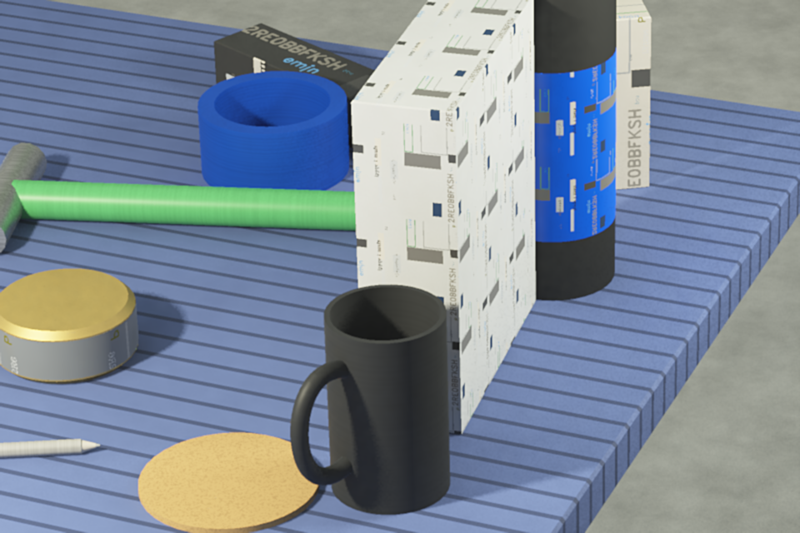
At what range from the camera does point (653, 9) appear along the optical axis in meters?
3.999

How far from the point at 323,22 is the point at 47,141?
1.956m

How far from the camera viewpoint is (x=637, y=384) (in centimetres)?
174.8

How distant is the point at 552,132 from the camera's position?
178.6cm

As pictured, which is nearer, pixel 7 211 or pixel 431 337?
pixel 431 337

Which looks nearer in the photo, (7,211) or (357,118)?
(357,118)

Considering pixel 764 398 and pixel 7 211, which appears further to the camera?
pixel 764 398

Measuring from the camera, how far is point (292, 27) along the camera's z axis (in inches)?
156.72

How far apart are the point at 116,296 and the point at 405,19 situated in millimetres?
2240

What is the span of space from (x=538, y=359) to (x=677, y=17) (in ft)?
7.377

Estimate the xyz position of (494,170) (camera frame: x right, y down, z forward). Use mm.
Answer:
(53, -54, 1706)

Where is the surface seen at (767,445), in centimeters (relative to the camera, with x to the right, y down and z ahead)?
(36.4, 17.8, 302.6)

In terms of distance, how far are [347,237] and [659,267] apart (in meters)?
0.199

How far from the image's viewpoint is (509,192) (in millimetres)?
1745

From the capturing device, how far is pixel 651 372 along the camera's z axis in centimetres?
176.0

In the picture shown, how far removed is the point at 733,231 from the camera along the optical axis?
75.29 inches

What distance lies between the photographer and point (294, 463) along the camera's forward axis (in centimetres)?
167.4
